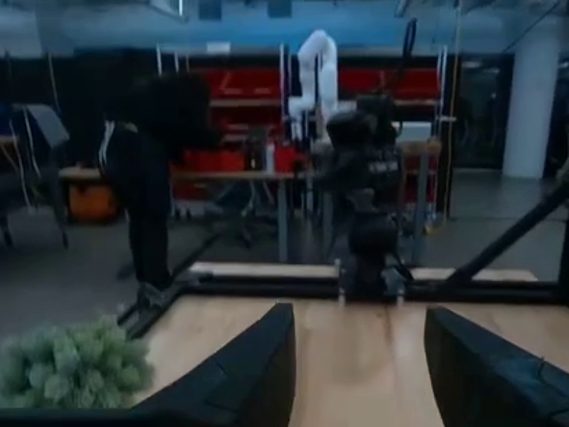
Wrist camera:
How deep is the green spiky plant relative to the fingertips, in the gripper's pointing direction?
Options: 37 cm | 16 cm | 24 cm | 58 cm
Answer: 24 cm
lateral delta fingertips to the green spiky plant
Options: right 24 cm | left 24 cm
Answer: left 24 cm
Looking through the gripper camera, what's the vertical distance between the gripper's aim line and the green spiky plant?
Options: down 18 cm | up 18 cm
Answer: down 18 cm
